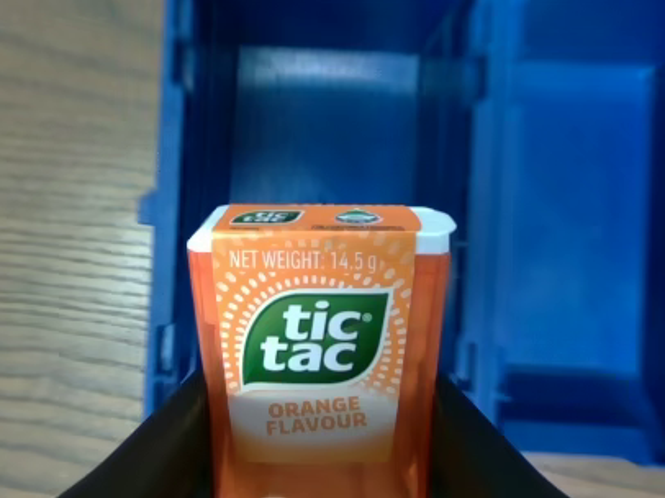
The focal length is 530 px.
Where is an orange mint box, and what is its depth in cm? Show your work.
Pixel: (325, 346)
Edges: (202, 353), (436, 353)
Apparent span = 436 − 202 = 234 px
Actual span ≈ 3.4 cm
Depth = focal length × actual span / apparent span = 530 × 3.4 / 234 = 7.7 cm
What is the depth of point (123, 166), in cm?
23.9
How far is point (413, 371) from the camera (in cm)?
7.8
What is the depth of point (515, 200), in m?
0.230
